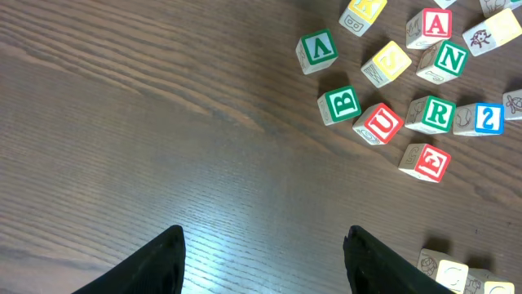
Question: How far in front of the end effector tip, along its axis, is the red-faced cube located at [425, 162]? (in cm) Round it. Digits only.
Answer: 15

Question: Left/right offset of the red-faced cube located at [425, 162] with respect to the end effector? (in cm) Round it.
Answer: 16 right

